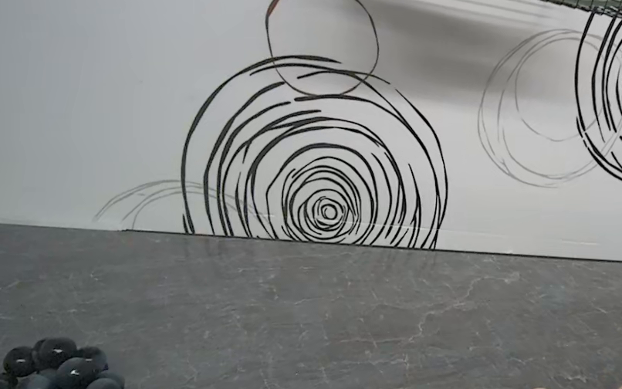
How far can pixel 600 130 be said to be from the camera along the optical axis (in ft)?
2.050

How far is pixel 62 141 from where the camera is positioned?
0.656 metres

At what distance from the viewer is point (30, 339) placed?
0.470m

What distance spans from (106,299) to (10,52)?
0.268 metres

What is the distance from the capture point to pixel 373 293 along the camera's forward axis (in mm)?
541

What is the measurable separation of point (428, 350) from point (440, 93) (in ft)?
0.992

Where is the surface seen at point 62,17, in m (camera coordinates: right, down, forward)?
(-0.229, -0.160, 0.618)

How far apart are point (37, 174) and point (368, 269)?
0.365m

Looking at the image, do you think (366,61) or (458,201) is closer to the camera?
(366,61)

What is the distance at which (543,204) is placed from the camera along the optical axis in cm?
65.9

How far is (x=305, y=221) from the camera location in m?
0.678

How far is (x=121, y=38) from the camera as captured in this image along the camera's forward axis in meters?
0.621

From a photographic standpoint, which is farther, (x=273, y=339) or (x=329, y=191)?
(x=329, y=191)

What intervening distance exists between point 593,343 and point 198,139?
0.487m

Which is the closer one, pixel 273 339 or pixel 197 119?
pixel 273 339

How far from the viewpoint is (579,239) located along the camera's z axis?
2.203ft

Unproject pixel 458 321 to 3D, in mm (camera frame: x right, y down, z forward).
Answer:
(149, 122, 502)

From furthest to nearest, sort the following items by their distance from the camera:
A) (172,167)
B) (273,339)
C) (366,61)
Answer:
(172,167)
(366,61)
(273,339)

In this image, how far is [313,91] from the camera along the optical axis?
2.069 ft

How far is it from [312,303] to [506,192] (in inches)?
12.12

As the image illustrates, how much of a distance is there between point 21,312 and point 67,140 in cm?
21.3

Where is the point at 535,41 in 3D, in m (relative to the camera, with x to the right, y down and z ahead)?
(0.271, -0.176, 0.595)

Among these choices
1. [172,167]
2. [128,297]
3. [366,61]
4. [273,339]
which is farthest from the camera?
[172,167]
